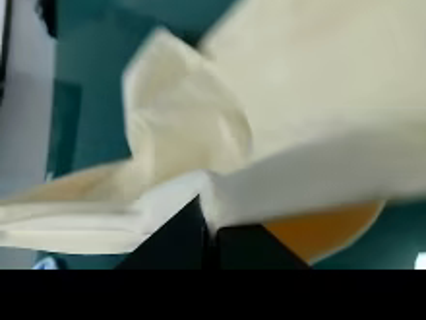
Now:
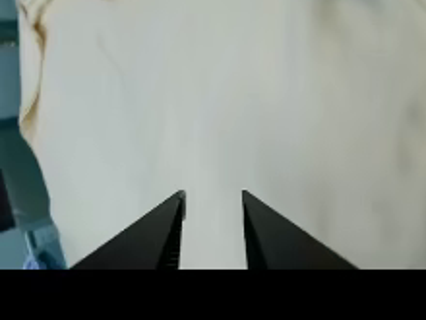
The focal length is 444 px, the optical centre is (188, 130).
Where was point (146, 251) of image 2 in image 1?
on the gripper
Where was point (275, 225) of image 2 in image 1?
on the gripper
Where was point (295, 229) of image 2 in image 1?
on the gripper
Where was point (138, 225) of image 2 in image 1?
on the gripper
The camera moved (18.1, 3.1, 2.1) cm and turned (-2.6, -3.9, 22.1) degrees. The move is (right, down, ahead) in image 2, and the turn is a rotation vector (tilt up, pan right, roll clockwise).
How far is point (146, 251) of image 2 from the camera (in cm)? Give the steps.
Same point in image 1: it moves with the camera, so can't triangulate
Depth ≈ 11.6 cm
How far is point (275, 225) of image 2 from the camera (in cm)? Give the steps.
Same point in image 1: it moves with the camera, so can't triangulate
Depth ≈ 12.9 cm
